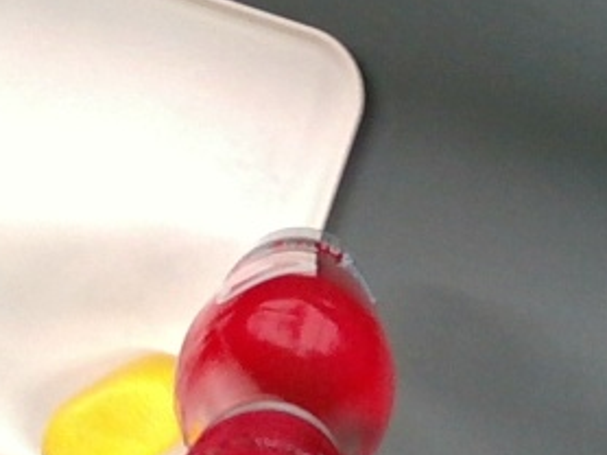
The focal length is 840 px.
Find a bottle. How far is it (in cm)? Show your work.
Pixel: (287, 370)
Edges: (179, 418), (383, 433)
Size in the image = √((383 − 179)² + (433 − 418)²) = 205 px
Physical size ≈ 4.5 cm
Depth = focal length × physical size ÷ size in the image = 840 × 4.5 ÷ 205 = 18.4 cm
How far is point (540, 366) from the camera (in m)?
0.431
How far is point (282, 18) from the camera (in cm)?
42.0
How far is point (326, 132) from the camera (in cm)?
42.6
